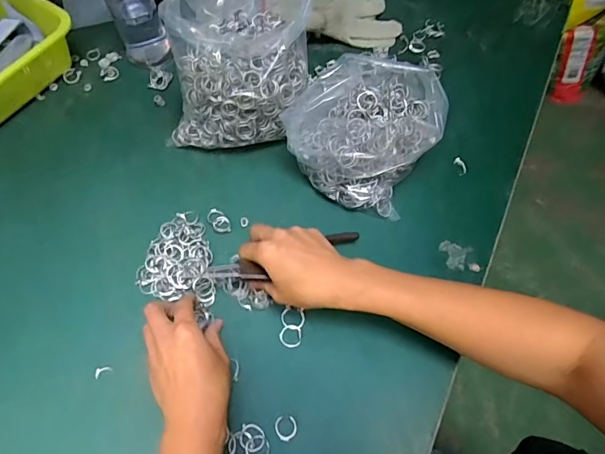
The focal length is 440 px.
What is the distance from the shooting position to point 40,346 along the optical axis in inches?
17.55

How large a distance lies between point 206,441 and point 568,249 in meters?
1.377

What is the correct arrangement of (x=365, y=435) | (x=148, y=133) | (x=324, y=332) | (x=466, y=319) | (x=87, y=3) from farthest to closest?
(x=87, y=3), (x=148, y=133), (x=324, y=332), (x=365, y=435), (x=466, y=319)

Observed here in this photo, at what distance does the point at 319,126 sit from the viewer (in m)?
0.478

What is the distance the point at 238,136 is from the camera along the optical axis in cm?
50.5

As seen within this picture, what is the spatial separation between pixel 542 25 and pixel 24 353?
2.581ft

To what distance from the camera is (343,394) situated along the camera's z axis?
1.338 feet

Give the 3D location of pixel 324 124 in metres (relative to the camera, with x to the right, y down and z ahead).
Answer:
(0.024, -0.110, 0.475)

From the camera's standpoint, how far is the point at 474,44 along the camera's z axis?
62.3 centimetres

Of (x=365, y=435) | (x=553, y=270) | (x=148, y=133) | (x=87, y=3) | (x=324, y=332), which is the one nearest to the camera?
(x=365, y=435)

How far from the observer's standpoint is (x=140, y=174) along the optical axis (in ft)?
1.737

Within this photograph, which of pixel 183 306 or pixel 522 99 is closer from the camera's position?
pixel 183 306

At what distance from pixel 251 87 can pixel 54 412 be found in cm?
37.3

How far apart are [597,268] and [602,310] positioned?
0.141 m

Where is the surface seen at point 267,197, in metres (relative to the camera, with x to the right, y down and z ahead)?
(-0.041, -0.035, 0.509)

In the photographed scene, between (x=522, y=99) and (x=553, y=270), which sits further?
(x=553, y=270)

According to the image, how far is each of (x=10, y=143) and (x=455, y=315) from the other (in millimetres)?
563

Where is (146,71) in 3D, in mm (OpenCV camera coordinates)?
(-217, -216, 606)

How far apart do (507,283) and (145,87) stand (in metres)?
1.214

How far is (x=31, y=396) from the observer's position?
0.422 meters

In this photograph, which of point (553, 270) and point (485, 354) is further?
point (553, 270)

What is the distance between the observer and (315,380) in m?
0.416

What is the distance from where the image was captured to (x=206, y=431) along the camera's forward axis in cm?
33.4
